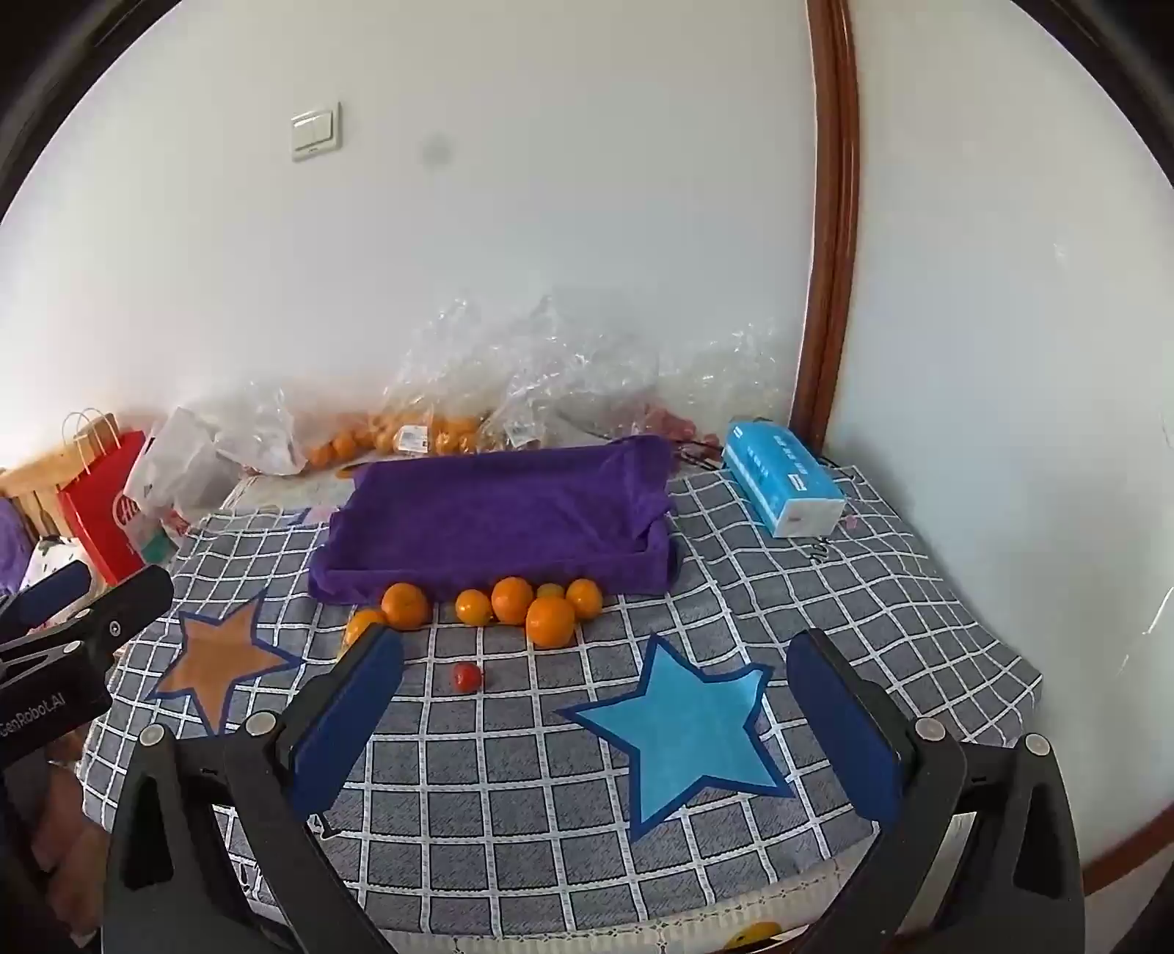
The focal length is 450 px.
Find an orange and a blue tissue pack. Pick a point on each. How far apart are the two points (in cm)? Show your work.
Orange: at (511, 597), depth ≈ 36.3 cm
Blue tissue pack: at (792, 494), depth ≈ 43.0 cm
Offset across the image ≈ 28.2 cm
Depth offset = 43.0 - 36.3 = 6.7 cm
Straight-line distance = √(offset across the image² + depth offset²) = √(28.2² + 6.7²) = 29.0 cm
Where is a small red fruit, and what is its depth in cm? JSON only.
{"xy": [467, 677], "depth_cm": 31.1}
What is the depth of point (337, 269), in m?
0.534
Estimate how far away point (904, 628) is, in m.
0.339
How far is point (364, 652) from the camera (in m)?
0.087
